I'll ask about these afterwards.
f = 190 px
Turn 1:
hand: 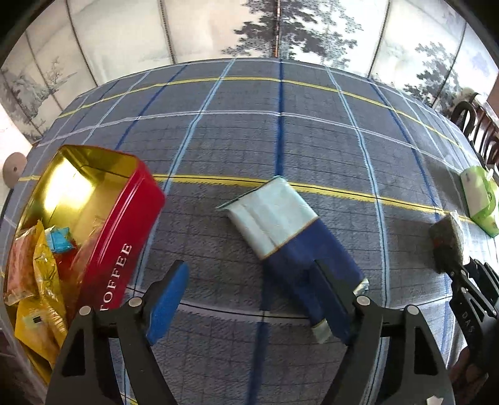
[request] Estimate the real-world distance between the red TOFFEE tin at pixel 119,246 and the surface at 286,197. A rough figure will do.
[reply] Around 13 cm.
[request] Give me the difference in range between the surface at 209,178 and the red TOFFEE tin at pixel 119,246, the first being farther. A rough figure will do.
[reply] Around 6 cm.
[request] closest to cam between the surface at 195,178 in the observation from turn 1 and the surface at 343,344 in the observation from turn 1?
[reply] The surface at 343,344 in the observation from turn 1.
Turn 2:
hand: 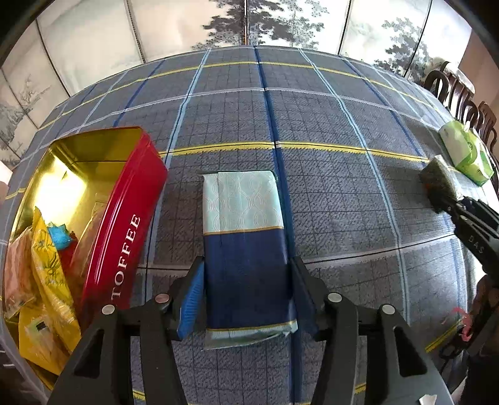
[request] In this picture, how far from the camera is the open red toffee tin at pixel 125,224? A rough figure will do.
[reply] Around 11 cm.
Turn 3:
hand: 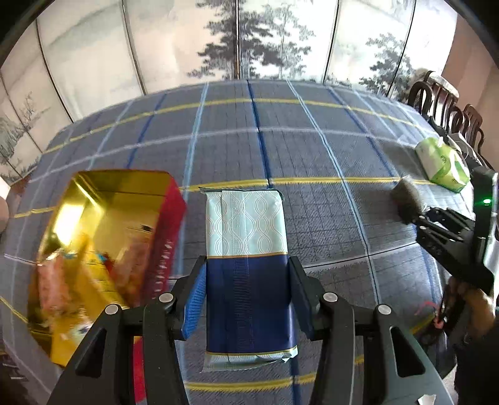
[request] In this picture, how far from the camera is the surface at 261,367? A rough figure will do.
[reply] Around 13 cm.
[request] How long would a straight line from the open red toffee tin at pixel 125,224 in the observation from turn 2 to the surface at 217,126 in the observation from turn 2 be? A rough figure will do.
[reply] Around 13 cm.
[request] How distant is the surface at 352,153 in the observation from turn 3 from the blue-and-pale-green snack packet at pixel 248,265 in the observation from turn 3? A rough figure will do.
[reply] Around 26 cm.
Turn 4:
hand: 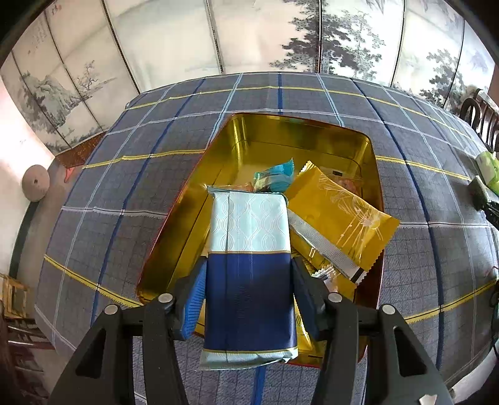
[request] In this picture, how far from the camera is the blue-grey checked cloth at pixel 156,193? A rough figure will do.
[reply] Around 23 cm.
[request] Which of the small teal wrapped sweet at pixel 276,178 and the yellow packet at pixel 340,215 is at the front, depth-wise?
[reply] The yellow packet.
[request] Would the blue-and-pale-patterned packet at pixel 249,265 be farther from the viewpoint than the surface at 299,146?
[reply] No.
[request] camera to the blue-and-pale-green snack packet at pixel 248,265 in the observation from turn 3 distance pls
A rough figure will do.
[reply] Around 11 cm.
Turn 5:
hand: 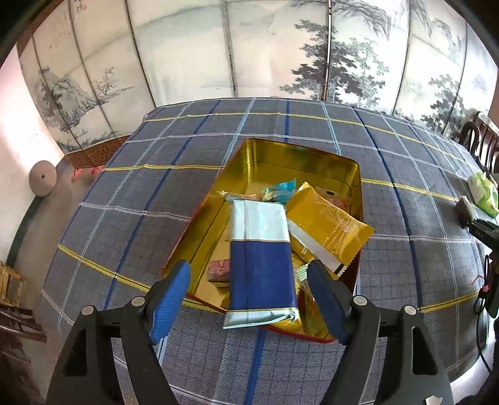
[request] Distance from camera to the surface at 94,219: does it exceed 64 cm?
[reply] No.
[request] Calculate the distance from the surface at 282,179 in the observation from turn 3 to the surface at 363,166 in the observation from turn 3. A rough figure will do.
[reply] Around 14 cm.
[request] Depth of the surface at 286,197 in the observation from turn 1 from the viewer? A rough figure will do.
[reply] Around 14 cm.
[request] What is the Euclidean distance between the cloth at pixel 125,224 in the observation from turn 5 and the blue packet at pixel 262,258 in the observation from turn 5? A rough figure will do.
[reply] Around 24 cm.
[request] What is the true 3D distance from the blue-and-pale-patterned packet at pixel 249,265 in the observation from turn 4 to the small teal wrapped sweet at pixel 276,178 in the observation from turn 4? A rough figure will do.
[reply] Around 10 cm.
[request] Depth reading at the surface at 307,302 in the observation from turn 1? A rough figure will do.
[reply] Around 11 cm.
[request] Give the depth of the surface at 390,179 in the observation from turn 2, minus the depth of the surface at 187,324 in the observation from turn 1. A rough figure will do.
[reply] 4 cm.
